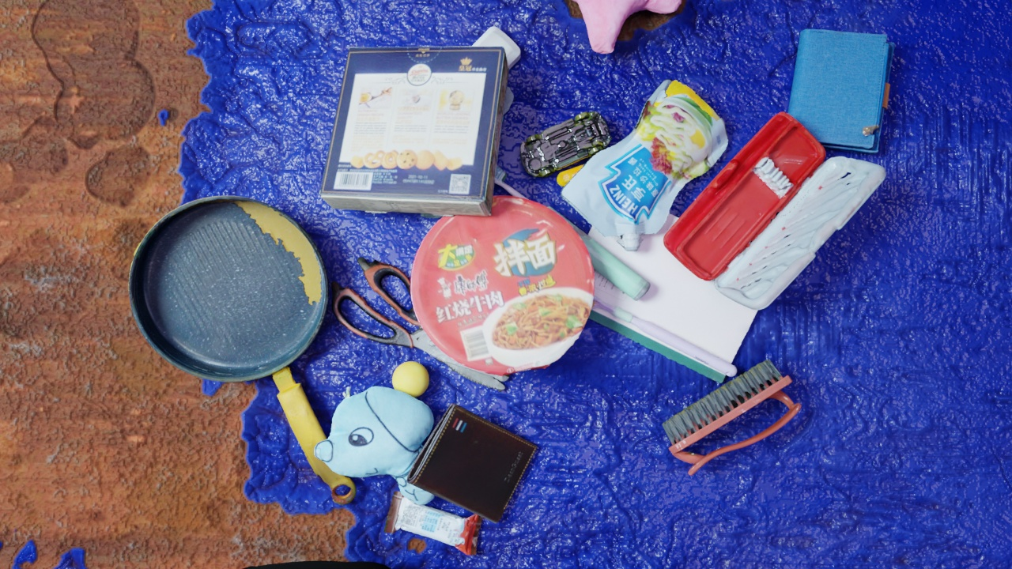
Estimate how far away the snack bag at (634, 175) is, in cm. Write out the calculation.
Endpoints: (708, 105), (592, 227)
Actual size ≈ 18.6 cm
Size in pixels = √((708 − 592)² + (227 − 105)²) = 168 px
Focal length ≈ 730 px
Depth = focal length × actual size ÷ size in pixels = 730 × 18.6 ÷ 168 = 80.8 cm
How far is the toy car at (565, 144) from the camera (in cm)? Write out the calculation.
Endpoints: (522, 164), (607, 125)
Actual size ≈ 10.6 cm
Size in pixels = √((607 − 522)² + (164 − 125)²) = 94 px
Depth = focal length × actual size ÷ size in pixels = 730 × 10.6 ÷ 94 = 82.3 cm
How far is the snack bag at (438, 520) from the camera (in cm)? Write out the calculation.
Endpoints: (388, 511), (477, 536)
Actual size ≈ 10.1 cm
Size in pixels = √((477 − 388)² + (536 − 511)²) = 92 px
Depth = focal length × actual size ÷ size in pixels = 730 × 10.1 ÷ 92 = 80.1 cm
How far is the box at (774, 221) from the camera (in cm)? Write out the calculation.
Endpoints: (820, 144), (698, 278)
Actual size ≈ 19.5 cm
Size in pixels = √((820 − 698)² + (278 − 144)²) = 181 px
Depth = focal length × actual size ÷ size in pixels = 730 × 19.5 ÷ 181 = 78.6 cm
